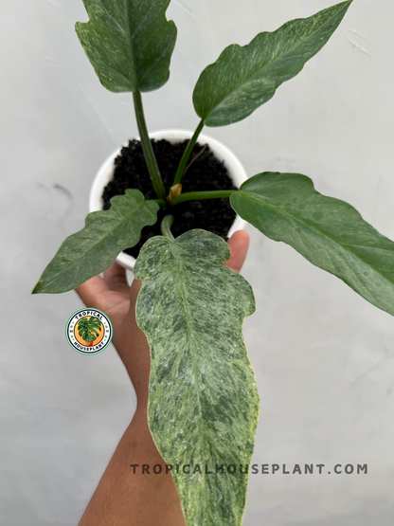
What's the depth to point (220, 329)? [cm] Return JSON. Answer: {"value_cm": 29.0}
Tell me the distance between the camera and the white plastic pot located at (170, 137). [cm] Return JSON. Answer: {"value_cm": 44.1}
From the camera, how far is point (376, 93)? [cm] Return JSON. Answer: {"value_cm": 51.3}
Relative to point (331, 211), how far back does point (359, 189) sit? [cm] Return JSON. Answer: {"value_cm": 20.1}
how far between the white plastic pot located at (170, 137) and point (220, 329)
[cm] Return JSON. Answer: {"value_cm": 20.4}
